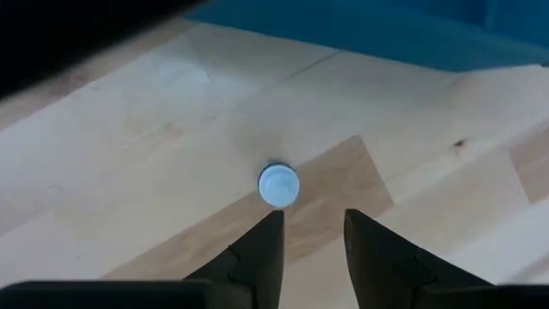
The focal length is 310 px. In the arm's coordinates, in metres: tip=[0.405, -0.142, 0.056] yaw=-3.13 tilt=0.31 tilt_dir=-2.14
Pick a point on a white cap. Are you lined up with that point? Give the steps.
White cap: at (278, 181)
Where the gripper would land: (289, 197)
Error right in the image ≈ -0.011 m
Error up in the image ≈ 0.013 m
Image right, in the arm's axes = (cos(yaw), sin(yaw)) = (cos(-3.13), sin(-3.13)) = (-1.000, -0.012)
Image up, in the arm's axes = (-sin(yaw), cos(yaw)) = (0.012, -1.000)
Move = error right × image right + error up × image up = -0.011 × (-1.000, -0.012) + 0.013 × (0.012, -1.000) = (0.011, -0.013) m
New position = tip + move = (0.405, -0.142) + (0.011, -0.013) = (0.416, -0.155) m
Length of the move = √(0.011² + (-0.013)²) = 0.017 m
Lined up (within 0.02 m)? 0.017 < 0.02, so yes
